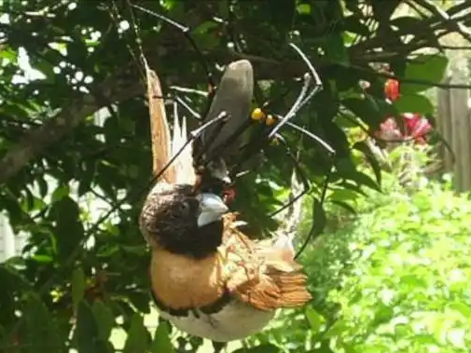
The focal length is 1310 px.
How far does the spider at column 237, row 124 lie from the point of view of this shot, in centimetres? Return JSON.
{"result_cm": 43.2}
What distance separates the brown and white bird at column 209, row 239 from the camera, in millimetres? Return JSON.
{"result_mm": 416}
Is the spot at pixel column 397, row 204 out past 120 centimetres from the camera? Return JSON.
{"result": false}
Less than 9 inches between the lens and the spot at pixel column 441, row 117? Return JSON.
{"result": false}
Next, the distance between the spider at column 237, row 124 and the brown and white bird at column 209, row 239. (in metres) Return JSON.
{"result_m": 0.042}
